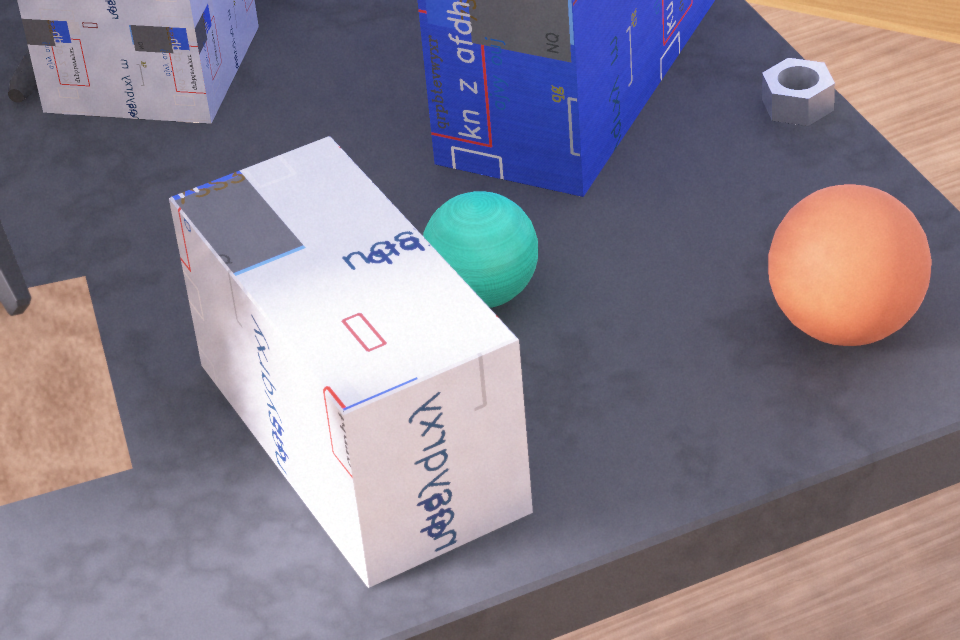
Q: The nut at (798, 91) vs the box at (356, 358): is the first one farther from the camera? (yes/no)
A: Yes.
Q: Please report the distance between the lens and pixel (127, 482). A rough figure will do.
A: 828 mm.
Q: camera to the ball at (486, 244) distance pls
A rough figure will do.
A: 856 mm.
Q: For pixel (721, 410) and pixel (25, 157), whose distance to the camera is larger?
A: Pixel (25, 157).
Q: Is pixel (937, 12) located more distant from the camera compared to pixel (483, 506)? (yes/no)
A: Yes.
